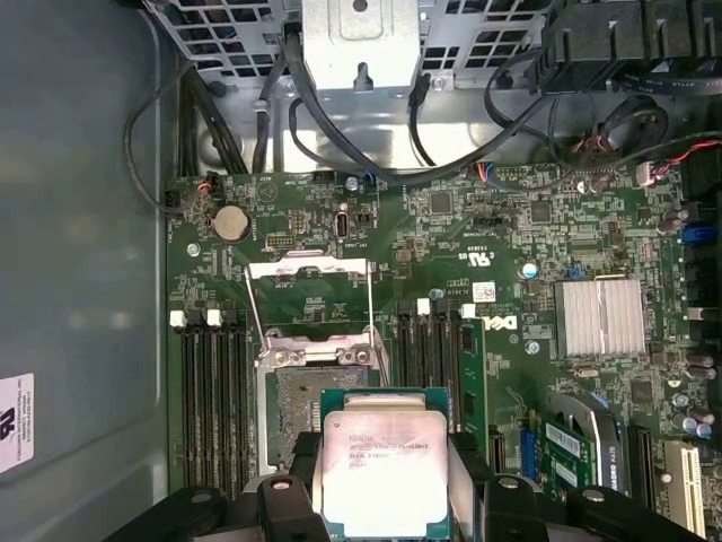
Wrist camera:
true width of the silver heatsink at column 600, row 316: 4.6 cm
